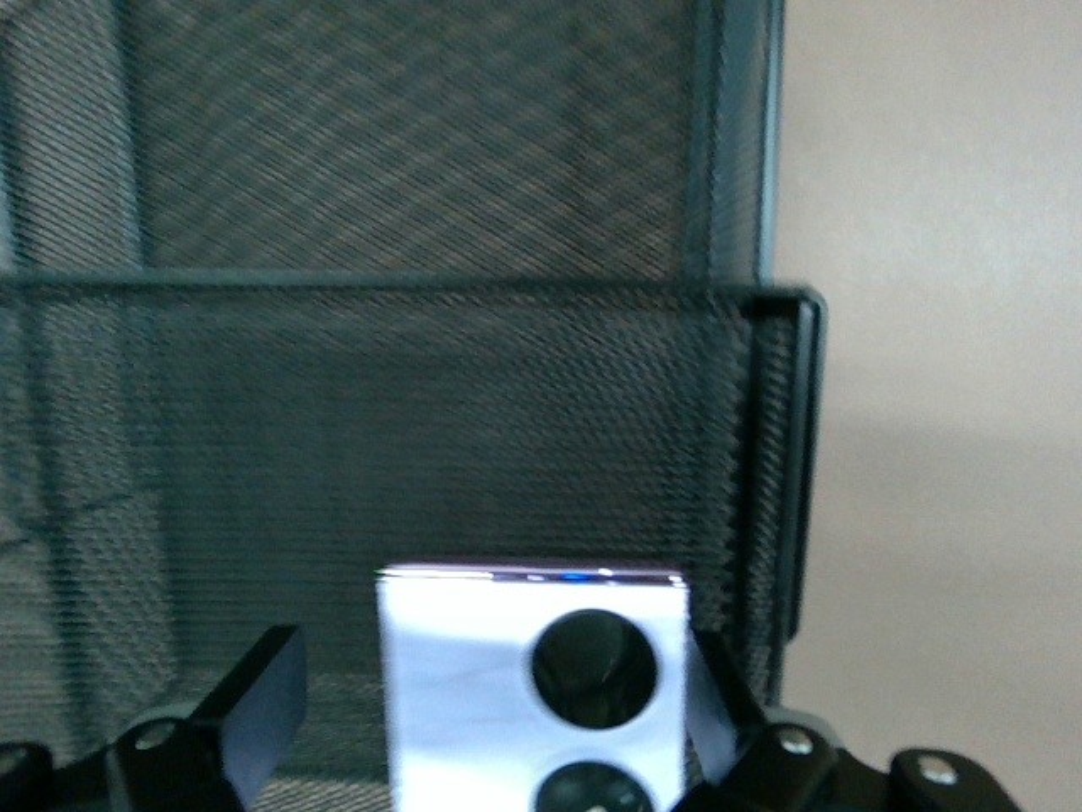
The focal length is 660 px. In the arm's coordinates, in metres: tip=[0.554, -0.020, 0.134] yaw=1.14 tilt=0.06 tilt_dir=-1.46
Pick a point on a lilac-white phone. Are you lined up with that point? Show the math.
Lilac-white phone: at (533, 685)
Spot straight below the gripper: (502, 646)
Error right in the image ≈ 0.008 m
Error up in the image ≈ -0.008 m
Image right, in the arm's axes = (cos(yaw), sin(yaw)) = (cos(1.14), sin(1.14)) = (0.418, 0.909)
Image up, in the arm's axes = (-sin(yaw), cos(yaw)) = (-0.909, 0.418)
Move = error right × image right + error up × image up = 0.008 × (0.418, 0.909) + (-0.008) × (-0.909, 0.418) = (0.011, 0.004) m
New position = tip + move = (0.554, -0.020) + (0.011, 0.004) = (0.565, -0.016) m
Length of the move = √(0.011² + 0.004²) = 0.012 m
Lined up (within 0.02 m)? 0.012 < 0.02, so yes
